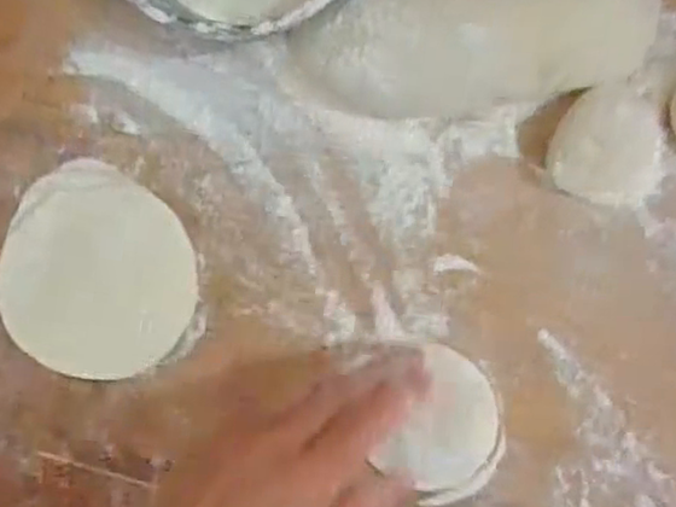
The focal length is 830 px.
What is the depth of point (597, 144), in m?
0.405
